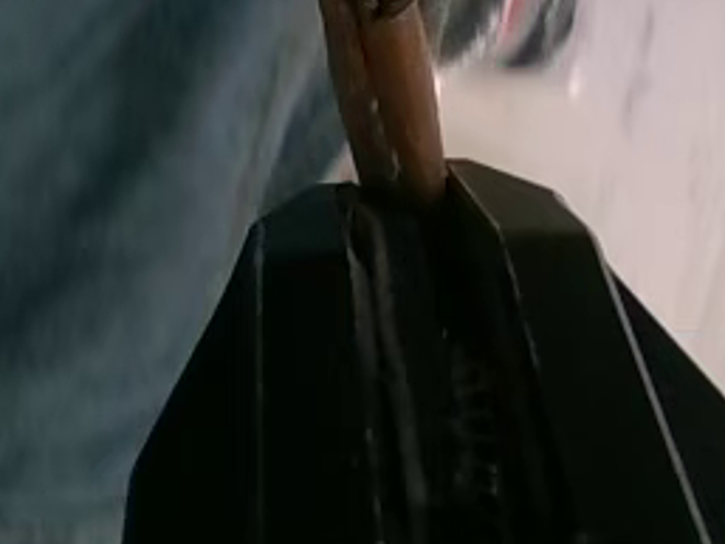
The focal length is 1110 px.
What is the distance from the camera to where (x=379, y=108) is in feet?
0.279

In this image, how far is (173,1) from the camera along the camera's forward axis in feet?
0.765

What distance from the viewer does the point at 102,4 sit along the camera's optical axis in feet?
0.706

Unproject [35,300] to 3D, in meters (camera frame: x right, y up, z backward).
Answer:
(-0.065, -0.005, -0.218)

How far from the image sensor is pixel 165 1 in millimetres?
231

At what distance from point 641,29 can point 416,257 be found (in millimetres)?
533

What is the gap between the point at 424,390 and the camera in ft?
0.232

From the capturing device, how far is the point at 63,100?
0.212 m

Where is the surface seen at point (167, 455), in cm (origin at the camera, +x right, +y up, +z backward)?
(-1.1, -1.1, -6.5)

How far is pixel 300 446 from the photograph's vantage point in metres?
0.063

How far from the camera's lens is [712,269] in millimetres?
580

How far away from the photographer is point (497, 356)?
7.0 cm

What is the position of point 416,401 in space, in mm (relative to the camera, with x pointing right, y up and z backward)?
(3, -8, -70)

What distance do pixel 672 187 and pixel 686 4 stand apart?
0.314 ft
